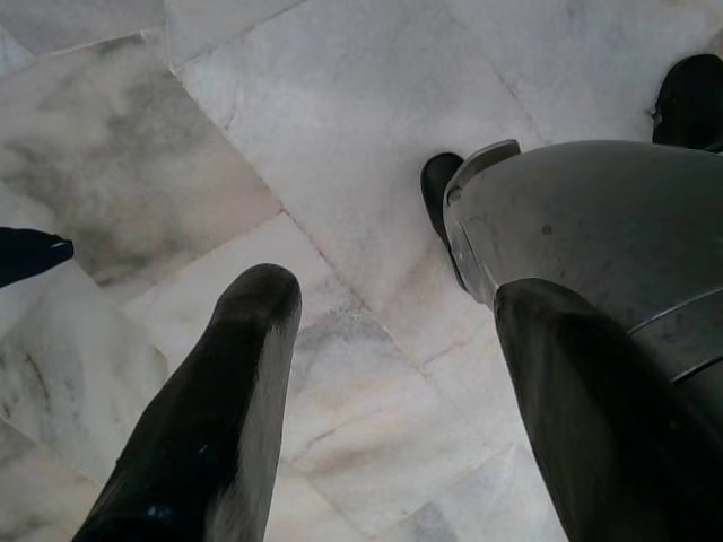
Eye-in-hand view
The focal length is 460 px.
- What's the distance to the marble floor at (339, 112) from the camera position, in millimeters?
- Looking through the camera, the marble floor at (339, 112) is about 574 mm away.
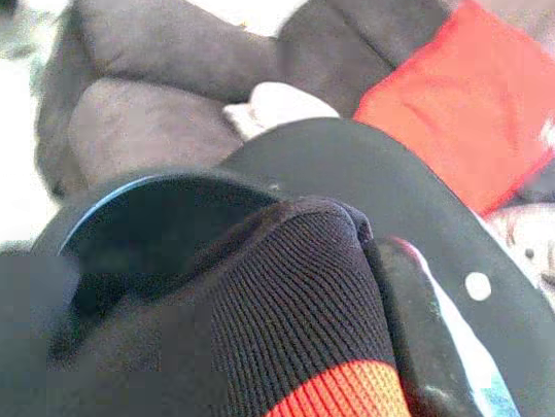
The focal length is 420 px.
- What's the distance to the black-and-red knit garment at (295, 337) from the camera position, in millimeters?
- Looking through the camera, the black-and-red knit garment at (295, 337) is about 63 mm away.
